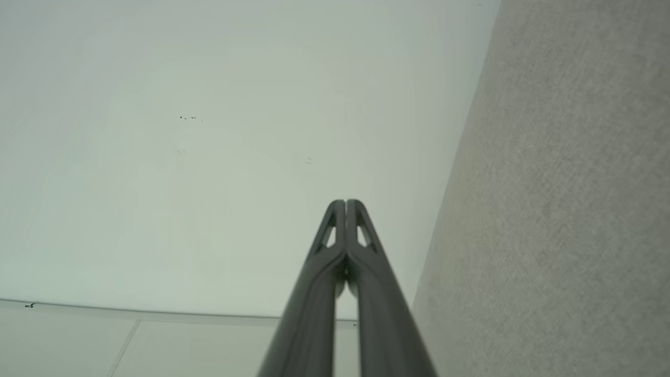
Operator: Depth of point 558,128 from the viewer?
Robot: 19.1 cm
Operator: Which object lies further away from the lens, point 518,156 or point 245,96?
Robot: point 245,96
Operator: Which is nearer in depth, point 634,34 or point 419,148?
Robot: point 634,34
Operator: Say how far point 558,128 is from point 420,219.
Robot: 56.0 cm
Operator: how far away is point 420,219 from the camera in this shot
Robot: 73.4 cm
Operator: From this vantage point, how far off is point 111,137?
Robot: 62.3 cm
